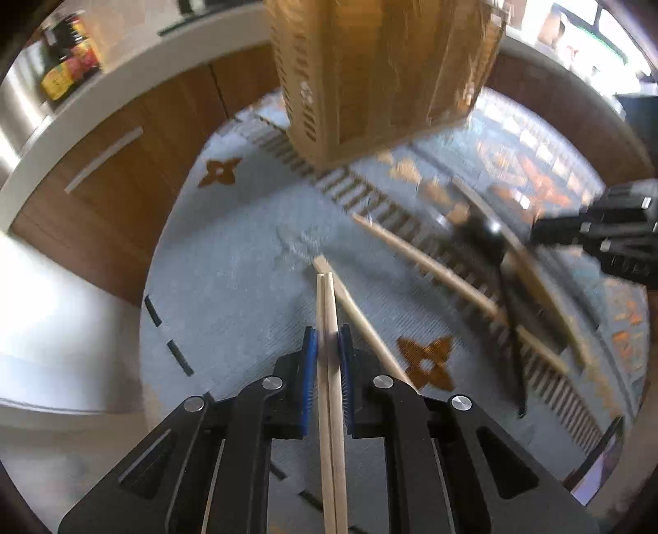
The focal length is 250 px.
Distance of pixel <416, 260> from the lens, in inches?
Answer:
about 5.8 in
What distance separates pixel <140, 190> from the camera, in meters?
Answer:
about 0.275 m
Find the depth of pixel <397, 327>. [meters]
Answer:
about 0.136 m
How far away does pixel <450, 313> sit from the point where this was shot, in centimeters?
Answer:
about 13.7 cm
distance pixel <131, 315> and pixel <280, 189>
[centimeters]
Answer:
about 54.0 cm
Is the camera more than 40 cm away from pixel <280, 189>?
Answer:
no
